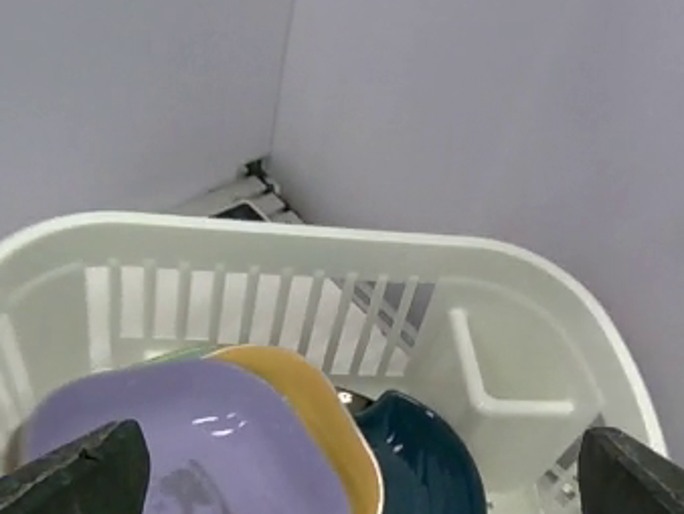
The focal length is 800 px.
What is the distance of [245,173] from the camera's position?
831 millimetres

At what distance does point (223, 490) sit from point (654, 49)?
36.1 centimetres

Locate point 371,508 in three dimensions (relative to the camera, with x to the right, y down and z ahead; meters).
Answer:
(0.015, 0.128, 0.393)

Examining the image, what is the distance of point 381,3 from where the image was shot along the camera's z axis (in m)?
0.645

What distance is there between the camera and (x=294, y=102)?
77.2 centimetres

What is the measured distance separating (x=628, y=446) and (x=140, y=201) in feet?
2.234

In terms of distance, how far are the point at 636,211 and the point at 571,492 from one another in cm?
20.0

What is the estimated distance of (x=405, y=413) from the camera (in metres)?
0.549

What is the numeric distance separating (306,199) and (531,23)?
327 millimetres

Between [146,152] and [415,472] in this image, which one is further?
[146,152]

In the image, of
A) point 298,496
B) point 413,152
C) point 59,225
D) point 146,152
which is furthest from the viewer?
point 146,152

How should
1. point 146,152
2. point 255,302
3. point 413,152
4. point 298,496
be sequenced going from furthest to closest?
point 146,152
point 413,152
point 255,302
point 298,496

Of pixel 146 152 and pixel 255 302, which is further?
pixel 146 152

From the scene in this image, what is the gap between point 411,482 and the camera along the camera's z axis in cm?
51.4

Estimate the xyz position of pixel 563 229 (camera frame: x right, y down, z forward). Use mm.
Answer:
(164, -20, 586)

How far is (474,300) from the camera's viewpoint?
56.9 centimetres

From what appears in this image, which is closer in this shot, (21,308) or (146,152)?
(21,308)

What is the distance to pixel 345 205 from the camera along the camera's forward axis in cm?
77.3

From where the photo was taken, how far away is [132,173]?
2.396 feet

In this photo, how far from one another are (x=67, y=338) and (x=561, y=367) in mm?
335

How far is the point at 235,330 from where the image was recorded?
57.0cm

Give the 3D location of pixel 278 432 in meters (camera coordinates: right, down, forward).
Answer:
(-0.034, 0.093, 0.417)

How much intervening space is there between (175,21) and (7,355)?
0.304 metres
